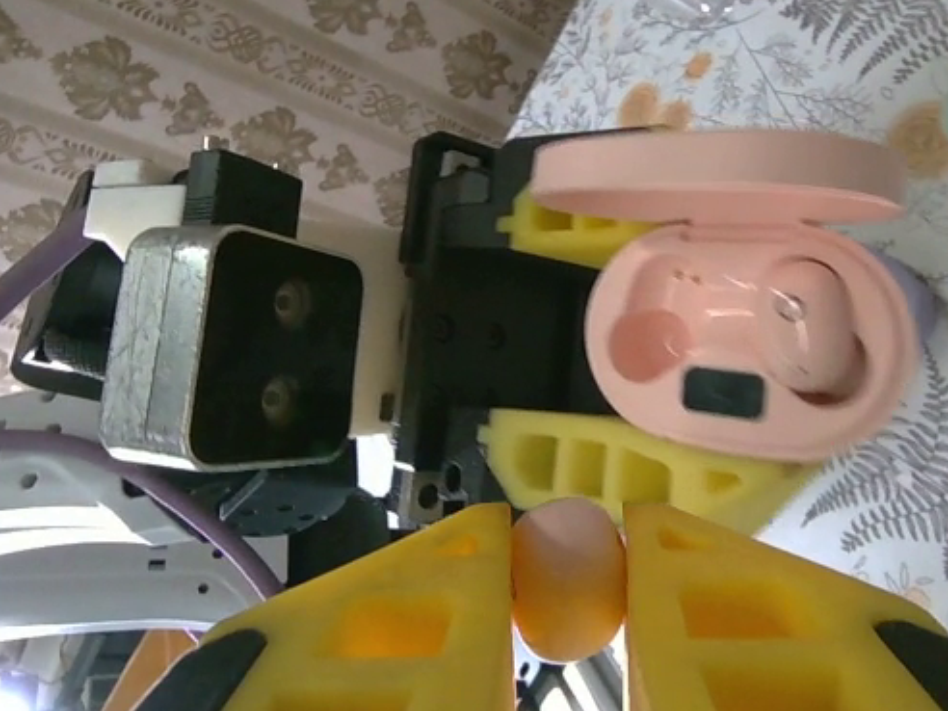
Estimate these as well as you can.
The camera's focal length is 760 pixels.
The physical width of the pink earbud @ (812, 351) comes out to 1.5 centimeters.
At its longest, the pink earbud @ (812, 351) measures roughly 2.2 centimeters.
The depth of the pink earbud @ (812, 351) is 12.0 centimeters.
